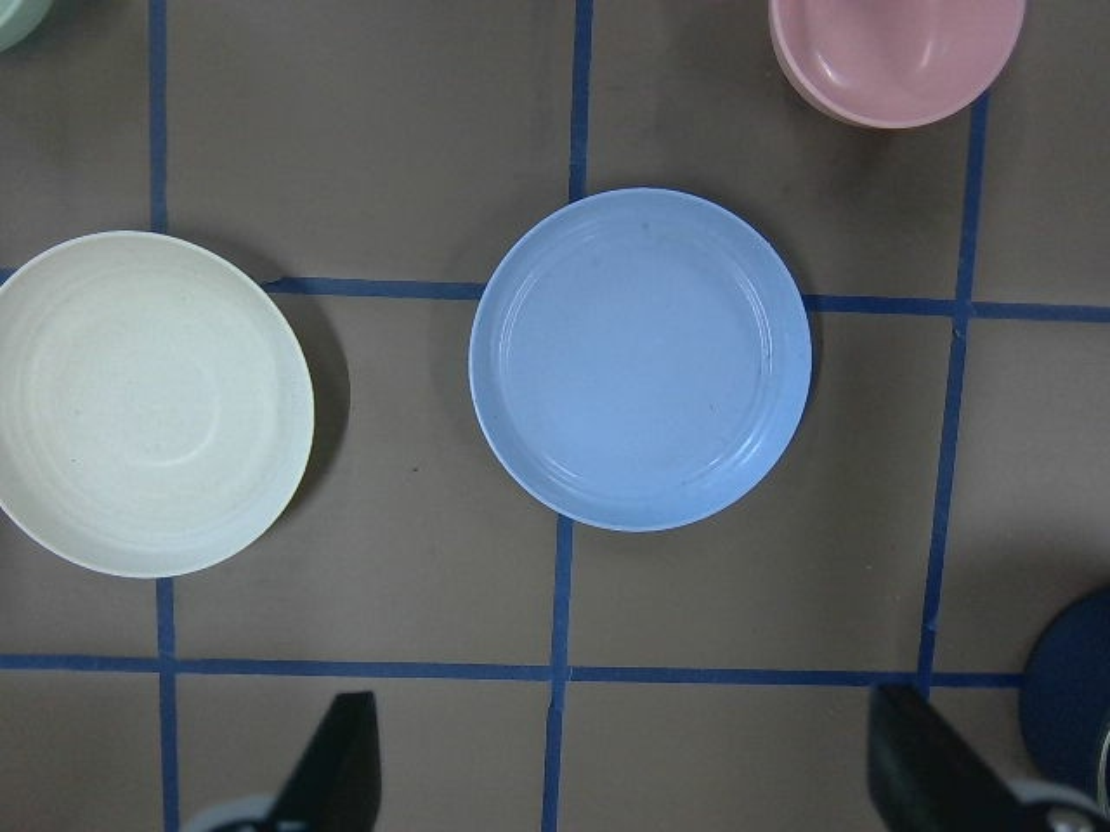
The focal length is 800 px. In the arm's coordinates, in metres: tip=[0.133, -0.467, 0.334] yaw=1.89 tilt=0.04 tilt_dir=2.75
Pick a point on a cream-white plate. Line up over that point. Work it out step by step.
Cream-white plate: pixel (156, 389)
Where the gripper would land: (567, 474)
Gap right in the image: about -0.247 m
Gap up in the image: about 0.056 m
Image right, in the arm's axes = (cos(yaw), sin(yaw)) = (cos(1.89), sin(1.89)) = (-0.314, 0.949)
Image up, in the arm's axes = (-sin(yaw), cos(yaw)) = (-0.949, -0.314)
Move = gap right * image right + gap up * image up = -0.247 * (-0.314, 0.949) + 0.056 * (-0.949, -0.314) = (0.024, -0.252) m
Goal = tip + move = (0.133, -0.467) + (0.024, -0.252) = (0.157, -0.719) m
Length of the move = sqrt(0.024^2 + (-0.252)^2) = 0.253 m
Already lined up (within 0.02 m)? 0.253 >= 0.02, so no
